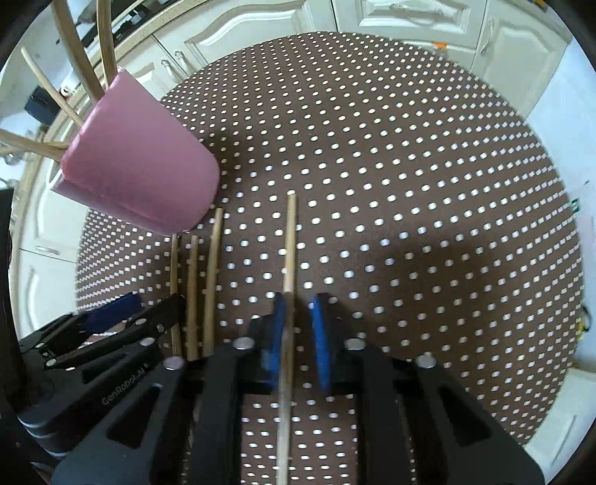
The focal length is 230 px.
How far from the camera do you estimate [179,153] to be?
0.12 m

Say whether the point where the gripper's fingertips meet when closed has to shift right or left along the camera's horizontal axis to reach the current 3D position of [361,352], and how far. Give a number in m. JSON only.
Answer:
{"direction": "right", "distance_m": 0.022}

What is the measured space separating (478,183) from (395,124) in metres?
0.07

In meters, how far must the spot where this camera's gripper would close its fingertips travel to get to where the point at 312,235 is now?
0.04

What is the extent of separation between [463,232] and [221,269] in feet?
0.51

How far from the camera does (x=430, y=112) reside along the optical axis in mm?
132

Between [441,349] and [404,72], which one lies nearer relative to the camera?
[441,349]

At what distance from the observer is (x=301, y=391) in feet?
0.38

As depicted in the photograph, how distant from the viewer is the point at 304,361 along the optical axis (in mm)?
120

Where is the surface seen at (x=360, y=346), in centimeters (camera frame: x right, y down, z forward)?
(2.3, 3.8, 7.7)

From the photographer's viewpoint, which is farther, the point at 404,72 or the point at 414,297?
the point at 404,72

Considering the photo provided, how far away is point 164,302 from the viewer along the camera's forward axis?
0.13 metres

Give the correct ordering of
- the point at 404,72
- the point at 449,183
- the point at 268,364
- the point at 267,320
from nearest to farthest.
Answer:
the point at 268,364 → the point at 267,320 → the point at 449,183 → the point at 404,72

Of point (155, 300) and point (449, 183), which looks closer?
point (449, 183)

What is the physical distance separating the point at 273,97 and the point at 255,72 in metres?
0.06

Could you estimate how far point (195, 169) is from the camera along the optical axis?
0.439ft

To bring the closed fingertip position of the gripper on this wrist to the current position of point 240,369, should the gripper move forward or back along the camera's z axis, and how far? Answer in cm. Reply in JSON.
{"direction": "back", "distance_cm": 6.0}

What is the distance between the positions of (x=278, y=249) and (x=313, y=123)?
95mm

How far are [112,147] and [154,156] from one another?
0.03 metres

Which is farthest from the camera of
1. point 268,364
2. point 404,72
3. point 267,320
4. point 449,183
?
point 404,72

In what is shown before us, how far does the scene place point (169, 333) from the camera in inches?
5.73

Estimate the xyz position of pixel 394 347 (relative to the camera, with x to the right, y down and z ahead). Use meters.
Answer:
(0.054, 0.058, 0.110)

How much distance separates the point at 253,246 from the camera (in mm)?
142

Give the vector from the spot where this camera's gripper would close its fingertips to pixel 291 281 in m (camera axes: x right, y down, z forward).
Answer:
(-0.004, -0.015, 0.000)

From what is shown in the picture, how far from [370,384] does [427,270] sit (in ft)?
0.26

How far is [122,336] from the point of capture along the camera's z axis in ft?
0.29

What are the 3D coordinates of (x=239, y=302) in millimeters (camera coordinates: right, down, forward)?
(-36, 37, 137)
